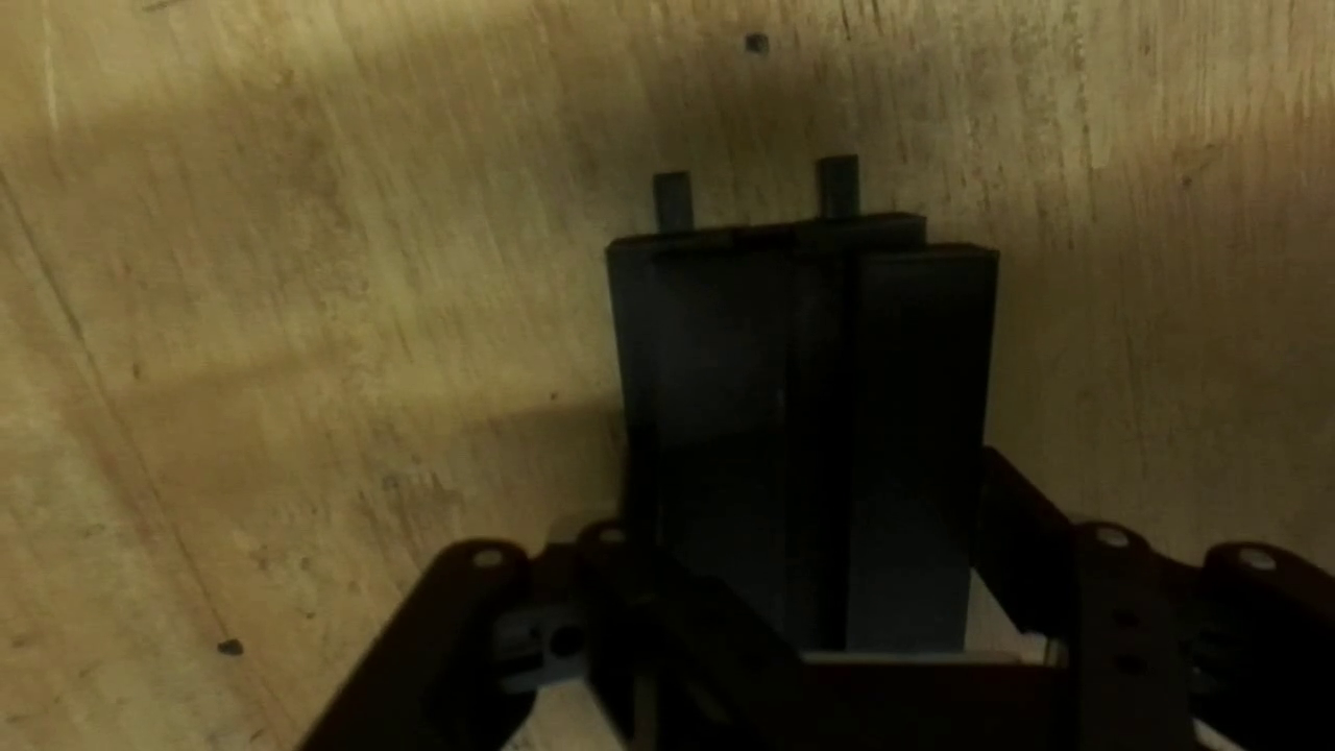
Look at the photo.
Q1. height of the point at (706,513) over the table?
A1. 2.7 cm

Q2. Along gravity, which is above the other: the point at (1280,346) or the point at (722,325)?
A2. the point at (722,325)

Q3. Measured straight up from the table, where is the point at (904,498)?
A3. 3.0 cm

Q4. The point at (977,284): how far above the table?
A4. 2.9 cm

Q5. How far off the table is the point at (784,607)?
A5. 2.8 cm

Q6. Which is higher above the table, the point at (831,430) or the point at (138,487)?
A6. the point at (831,430)

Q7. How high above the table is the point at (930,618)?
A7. 3.1 cm

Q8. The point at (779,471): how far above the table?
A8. 2.8 cm

